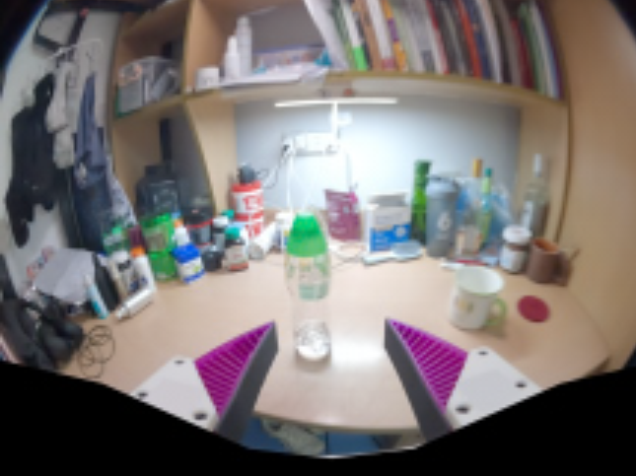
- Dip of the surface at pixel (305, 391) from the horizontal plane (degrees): 0
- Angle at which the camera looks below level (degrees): 23
